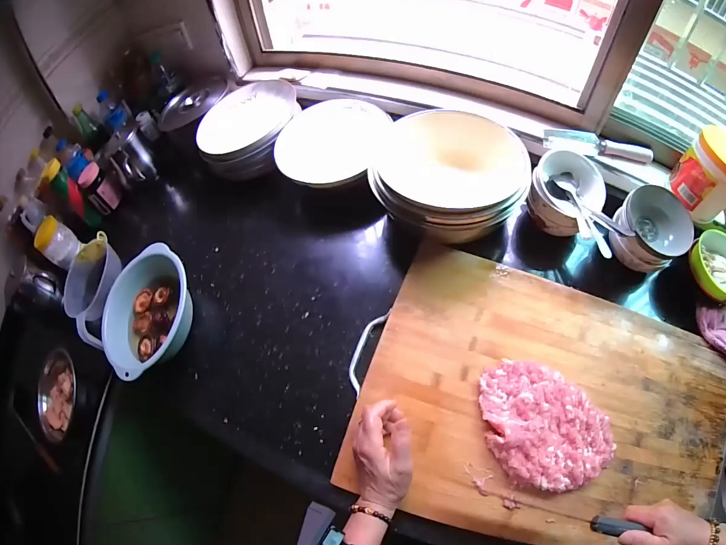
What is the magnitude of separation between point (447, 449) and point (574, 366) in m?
0.20

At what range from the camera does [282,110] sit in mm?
646

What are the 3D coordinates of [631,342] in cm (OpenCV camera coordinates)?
(36.8, 9.1, 40.5)

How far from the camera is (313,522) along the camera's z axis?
12.00 inches

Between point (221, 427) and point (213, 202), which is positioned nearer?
point (221, 427)

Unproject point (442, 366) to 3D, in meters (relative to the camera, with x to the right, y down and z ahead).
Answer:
(0.098, 0.118, 0.445)

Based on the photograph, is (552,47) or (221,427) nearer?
(221,427)

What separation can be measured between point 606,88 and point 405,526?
2.218ft

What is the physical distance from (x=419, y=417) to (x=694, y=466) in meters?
0.41

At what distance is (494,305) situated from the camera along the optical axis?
46.9 centimetres

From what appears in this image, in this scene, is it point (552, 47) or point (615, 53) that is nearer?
point (615, 53)

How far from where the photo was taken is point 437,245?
1.706 feet

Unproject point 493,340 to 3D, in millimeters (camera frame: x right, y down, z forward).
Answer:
(167, 87, 448)

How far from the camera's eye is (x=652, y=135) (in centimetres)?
44.3

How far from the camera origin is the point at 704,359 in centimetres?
36.7

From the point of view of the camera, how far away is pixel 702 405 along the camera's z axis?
1.102ft

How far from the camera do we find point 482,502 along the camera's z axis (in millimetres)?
360

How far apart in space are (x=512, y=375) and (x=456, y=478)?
0.15m

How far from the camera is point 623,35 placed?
1.082ft

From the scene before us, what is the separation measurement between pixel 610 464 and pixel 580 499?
0.06m

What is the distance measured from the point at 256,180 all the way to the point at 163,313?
318mm
